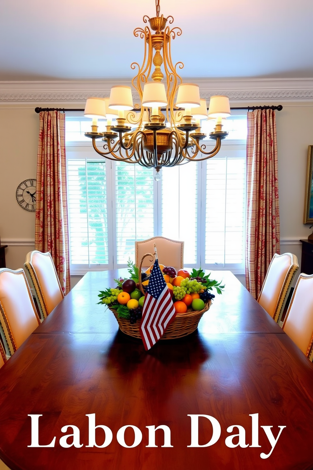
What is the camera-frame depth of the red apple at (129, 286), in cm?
165.1
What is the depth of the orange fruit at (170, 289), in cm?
168.4
